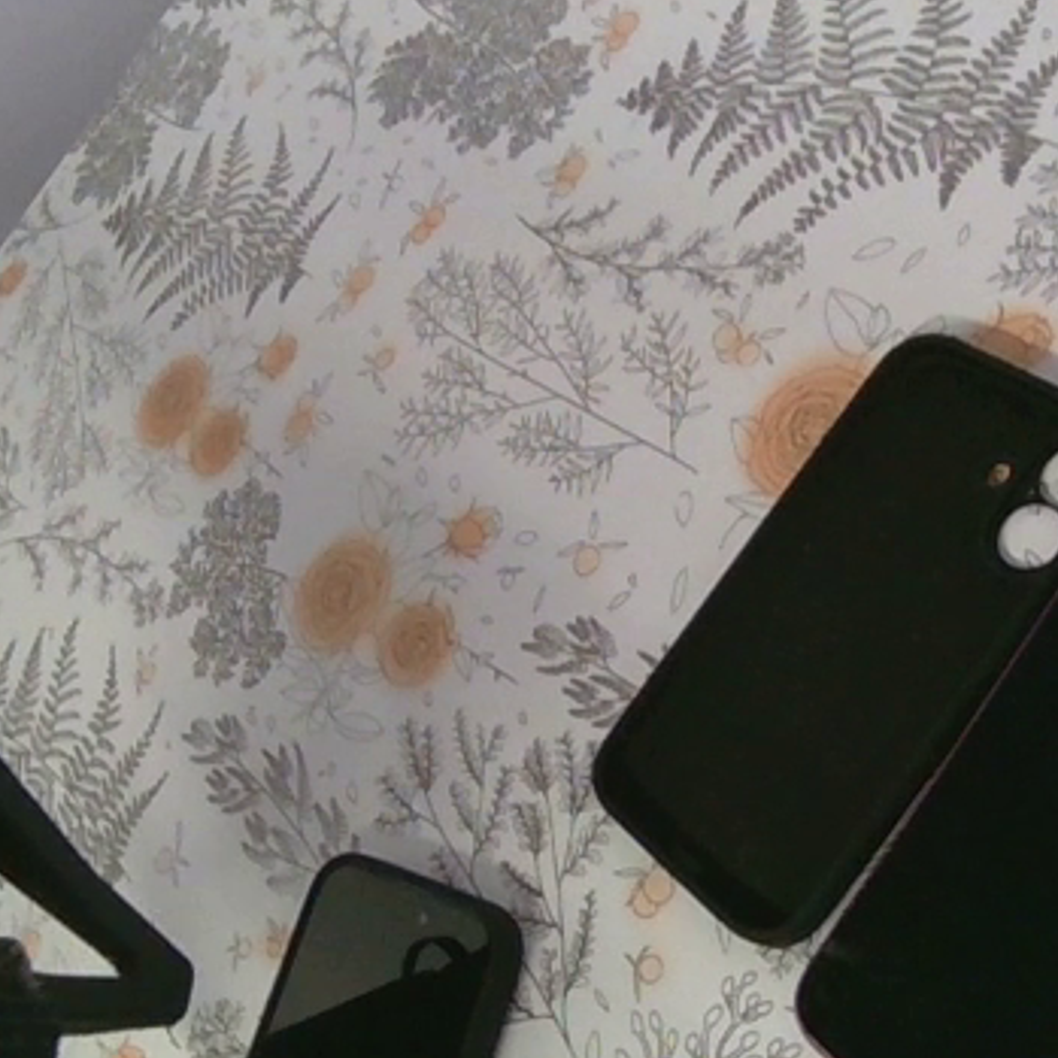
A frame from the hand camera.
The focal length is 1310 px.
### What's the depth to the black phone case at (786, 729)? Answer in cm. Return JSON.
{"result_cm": 32.4}

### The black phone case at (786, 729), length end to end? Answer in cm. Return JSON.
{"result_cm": 15.2}

